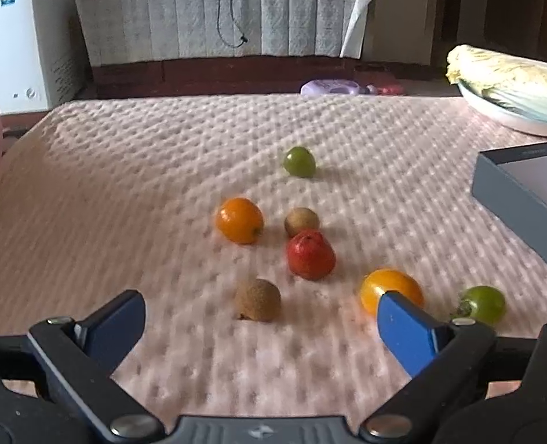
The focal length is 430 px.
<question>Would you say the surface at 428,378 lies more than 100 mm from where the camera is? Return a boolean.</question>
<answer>False</answer>
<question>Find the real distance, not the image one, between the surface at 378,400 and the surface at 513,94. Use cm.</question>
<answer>roughly 47.6 cm</answer>
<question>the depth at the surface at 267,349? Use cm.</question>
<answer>Roughly 23.4 cm.</answer>
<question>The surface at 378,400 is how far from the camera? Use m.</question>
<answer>The depth is 0.206 m.</answer>
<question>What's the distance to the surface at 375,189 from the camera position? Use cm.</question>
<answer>37.3 cm from the camera.</answer>
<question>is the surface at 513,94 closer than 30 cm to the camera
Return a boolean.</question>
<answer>False</answer>
